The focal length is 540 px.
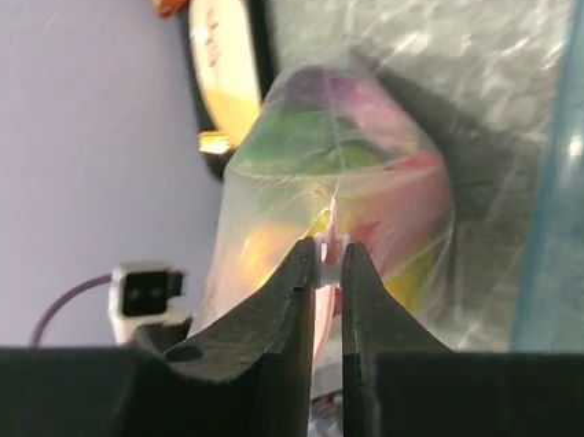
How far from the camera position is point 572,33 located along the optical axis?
0.244m

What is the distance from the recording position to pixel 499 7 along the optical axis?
278 millimetres

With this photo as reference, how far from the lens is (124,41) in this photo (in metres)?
0.721

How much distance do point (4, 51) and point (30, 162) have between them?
14.0 cm

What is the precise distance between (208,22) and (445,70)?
0.412m

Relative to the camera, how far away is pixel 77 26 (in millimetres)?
692

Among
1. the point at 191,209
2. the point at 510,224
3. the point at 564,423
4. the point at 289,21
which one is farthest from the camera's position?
the point at 191,209

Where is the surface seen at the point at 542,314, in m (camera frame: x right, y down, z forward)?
(0.151, 0.058, 0.314)

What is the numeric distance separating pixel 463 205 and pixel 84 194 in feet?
1.882

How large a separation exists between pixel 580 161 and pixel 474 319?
153 millimetres

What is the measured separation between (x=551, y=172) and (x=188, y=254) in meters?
0.662

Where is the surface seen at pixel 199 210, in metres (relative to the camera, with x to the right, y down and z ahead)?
(-0.139, -0.013, 0.846)

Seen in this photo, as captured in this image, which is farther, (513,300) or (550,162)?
(513,300)

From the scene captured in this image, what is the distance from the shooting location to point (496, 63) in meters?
0.291

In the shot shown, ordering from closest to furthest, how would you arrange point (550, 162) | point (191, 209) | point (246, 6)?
point (550, 162) → point (246, 6) → point (191, 209)

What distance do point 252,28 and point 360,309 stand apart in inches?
19.12

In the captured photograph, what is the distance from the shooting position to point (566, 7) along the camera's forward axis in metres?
0.242

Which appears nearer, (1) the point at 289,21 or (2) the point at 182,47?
(1) the point at 289,21

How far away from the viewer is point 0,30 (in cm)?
66.0

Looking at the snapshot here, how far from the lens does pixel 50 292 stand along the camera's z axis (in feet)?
2.595

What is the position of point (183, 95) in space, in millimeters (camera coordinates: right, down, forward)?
(-153, -175, 777)

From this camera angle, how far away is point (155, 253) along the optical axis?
839mm

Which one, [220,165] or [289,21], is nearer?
[289,21]
